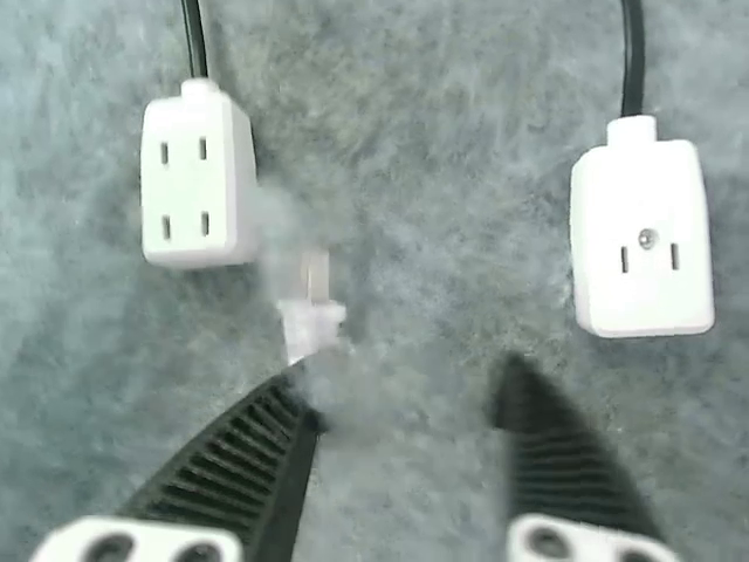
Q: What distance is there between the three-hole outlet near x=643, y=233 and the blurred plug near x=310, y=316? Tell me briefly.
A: I'd say 9.6 centimeters.
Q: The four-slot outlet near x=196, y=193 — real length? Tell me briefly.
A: About 5.9 centimeters, I think.
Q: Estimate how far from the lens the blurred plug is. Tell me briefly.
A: Maybe 16.4 centimeters.
